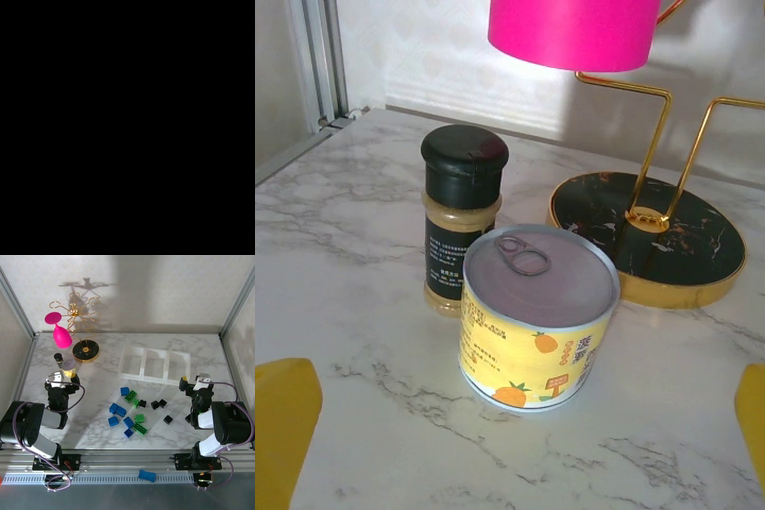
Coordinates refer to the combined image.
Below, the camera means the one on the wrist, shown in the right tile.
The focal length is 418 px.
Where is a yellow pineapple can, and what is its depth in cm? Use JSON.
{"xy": [538, 320], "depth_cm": 17.5}
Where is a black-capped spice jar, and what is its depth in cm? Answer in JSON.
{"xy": [462, 218], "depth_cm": 20.1}
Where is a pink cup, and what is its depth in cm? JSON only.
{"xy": [572, 30], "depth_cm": 18.1}
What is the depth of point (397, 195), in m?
0.342
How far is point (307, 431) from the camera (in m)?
0.090
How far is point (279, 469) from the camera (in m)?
0.080
